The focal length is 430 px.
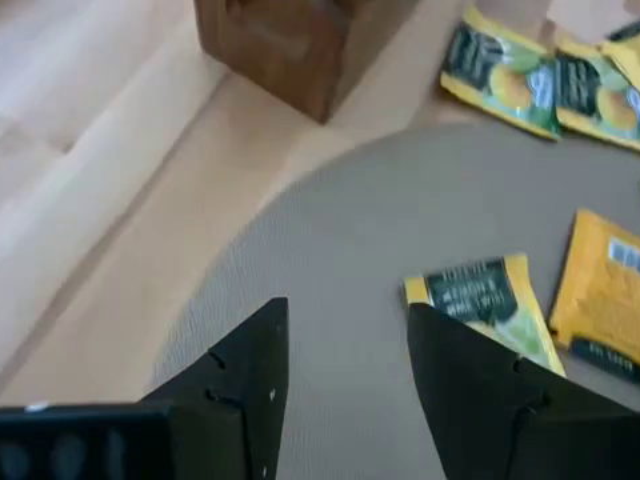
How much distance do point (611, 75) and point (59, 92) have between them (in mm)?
308

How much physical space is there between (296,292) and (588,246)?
153mm

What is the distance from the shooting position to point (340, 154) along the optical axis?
220 millimetres

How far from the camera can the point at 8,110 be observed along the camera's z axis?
20.0 cm

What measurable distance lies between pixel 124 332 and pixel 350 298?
0.098 meters

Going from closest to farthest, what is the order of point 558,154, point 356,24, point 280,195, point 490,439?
point 490,439 < point 356,24 < point 280,195 < point 558,154

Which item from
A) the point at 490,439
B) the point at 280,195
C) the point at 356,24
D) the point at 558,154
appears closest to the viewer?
the point at 490,439

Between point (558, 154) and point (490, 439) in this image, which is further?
point (558, 154)

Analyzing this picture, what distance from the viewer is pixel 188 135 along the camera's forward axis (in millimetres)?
210

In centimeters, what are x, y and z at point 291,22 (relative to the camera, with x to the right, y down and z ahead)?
(-1.2, -9.0, 17.8)

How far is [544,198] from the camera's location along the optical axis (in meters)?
0.231

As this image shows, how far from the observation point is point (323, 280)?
198 millimetres

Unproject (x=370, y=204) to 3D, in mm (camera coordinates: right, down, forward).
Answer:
(25, -17, 214)

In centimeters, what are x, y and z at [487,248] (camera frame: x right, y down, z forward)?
(8.4, 0.4, 21.7)

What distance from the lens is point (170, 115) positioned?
0.695 ft

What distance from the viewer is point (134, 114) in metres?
0.209

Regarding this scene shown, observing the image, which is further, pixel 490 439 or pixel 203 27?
pixel 203 27

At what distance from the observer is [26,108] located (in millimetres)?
201

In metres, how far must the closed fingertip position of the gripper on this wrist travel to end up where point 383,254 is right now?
0.101

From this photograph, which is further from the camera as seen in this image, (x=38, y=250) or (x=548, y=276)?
(x=548, y=276)

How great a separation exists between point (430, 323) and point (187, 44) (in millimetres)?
202

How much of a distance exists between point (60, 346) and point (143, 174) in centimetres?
8.2

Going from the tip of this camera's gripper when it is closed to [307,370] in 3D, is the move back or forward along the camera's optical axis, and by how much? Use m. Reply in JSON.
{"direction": "forward", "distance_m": 0.076}

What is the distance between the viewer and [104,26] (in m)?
0.221

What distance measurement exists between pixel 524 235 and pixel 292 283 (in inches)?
4.83

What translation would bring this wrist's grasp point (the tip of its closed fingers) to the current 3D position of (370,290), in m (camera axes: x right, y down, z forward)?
(0.014, 0.003, 0.091)

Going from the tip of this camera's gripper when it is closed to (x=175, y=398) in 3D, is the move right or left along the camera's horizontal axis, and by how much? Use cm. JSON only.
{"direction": "left", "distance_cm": 2.9}
